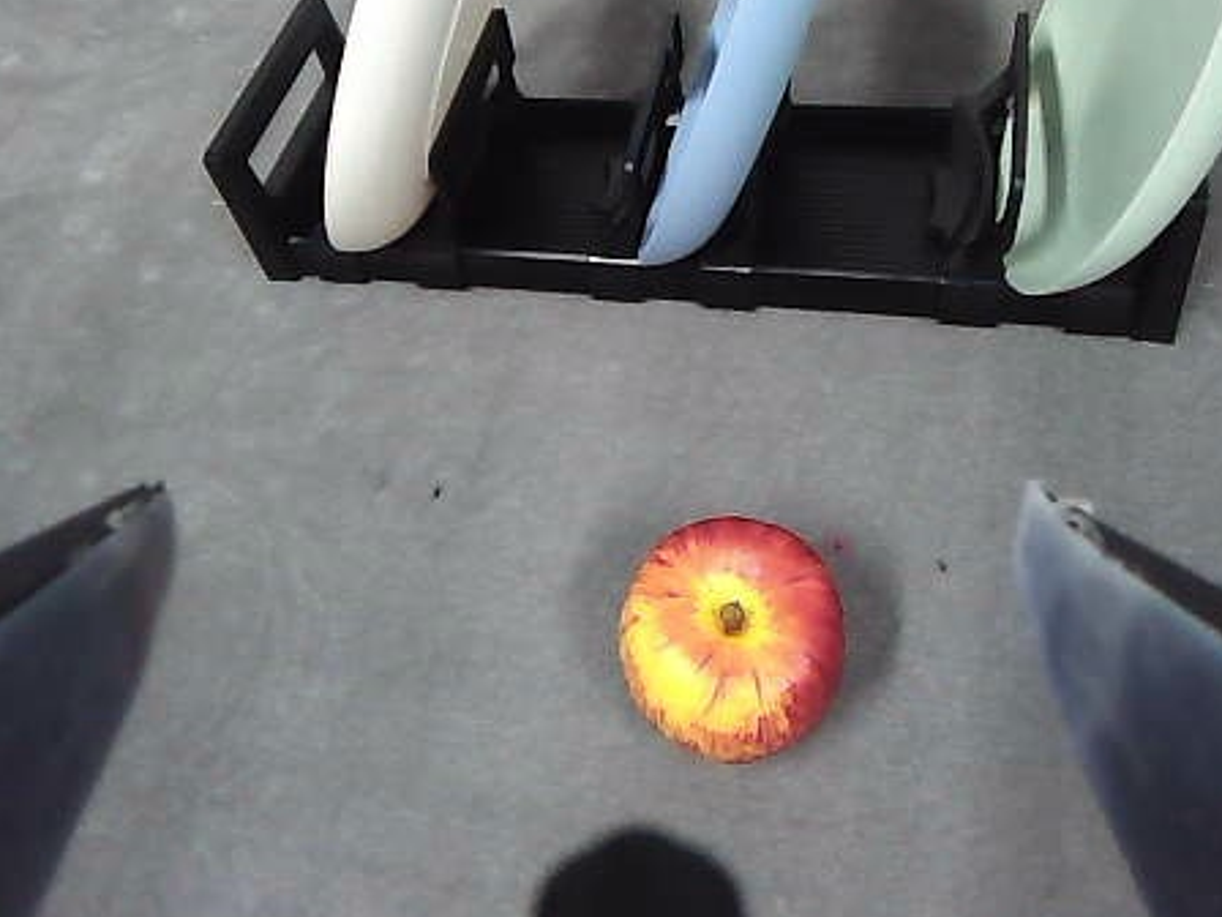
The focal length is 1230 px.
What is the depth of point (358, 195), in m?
0.48
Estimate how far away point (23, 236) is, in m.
0.63
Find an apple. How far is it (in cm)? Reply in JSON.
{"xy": [732, 618], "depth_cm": 37.3}
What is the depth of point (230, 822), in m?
0.42
